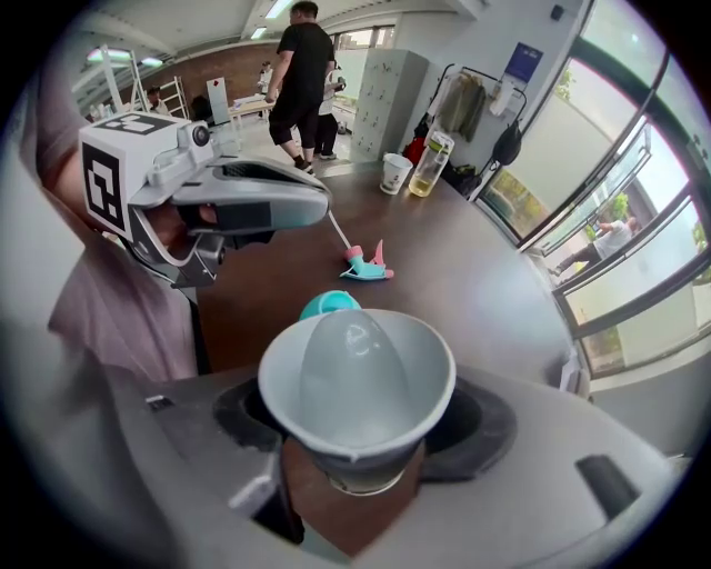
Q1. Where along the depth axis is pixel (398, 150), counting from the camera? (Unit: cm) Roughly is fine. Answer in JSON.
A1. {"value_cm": 245}

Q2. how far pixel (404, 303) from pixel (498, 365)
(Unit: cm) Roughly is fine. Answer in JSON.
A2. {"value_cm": 24}

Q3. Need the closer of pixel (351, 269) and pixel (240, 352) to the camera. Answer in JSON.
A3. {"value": "pixel (240, 352)"}

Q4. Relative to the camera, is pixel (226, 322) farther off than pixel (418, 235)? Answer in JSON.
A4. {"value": false}

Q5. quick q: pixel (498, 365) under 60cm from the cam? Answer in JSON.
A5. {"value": true}

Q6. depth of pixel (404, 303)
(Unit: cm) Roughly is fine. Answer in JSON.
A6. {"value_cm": 28}

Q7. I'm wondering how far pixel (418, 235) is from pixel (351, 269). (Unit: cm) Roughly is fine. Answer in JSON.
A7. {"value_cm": 19}

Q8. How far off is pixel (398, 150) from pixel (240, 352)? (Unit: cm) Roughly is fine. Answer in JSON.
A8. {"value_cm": 333}

